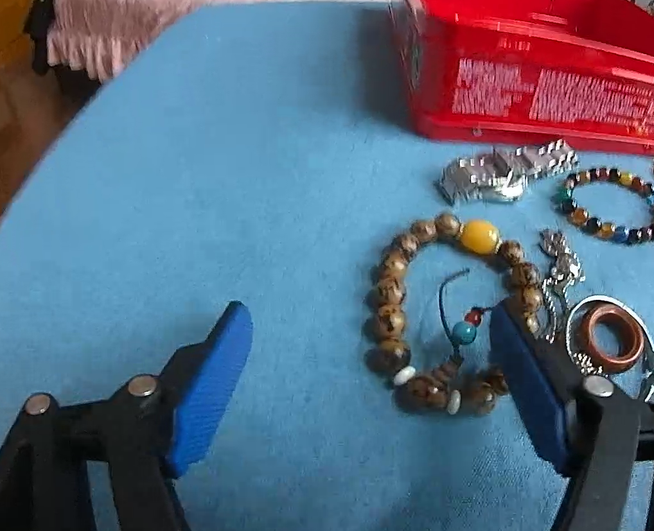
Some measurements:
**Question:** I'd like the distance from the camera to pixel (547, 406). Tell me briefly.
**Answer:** Roughly 6.8 centimetres.

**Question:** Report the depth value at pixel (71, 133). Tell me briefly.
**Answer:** Roughly 22.3 centimetres from the viewpoint.

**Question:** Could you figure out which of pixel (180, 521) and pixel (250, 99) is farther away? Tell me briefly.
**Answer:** Farther: pixel (250, 99)

